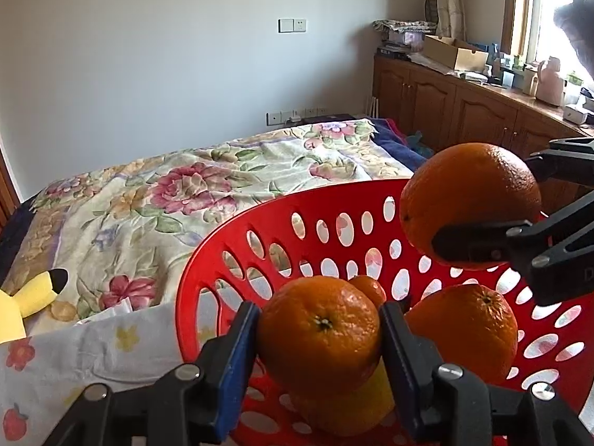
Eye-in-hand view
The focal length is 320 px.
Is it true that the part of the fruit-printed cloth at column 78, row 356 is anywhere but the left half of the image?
no
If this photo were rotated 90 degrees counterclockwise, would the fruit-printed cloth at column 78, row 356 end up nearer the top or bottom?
bottom
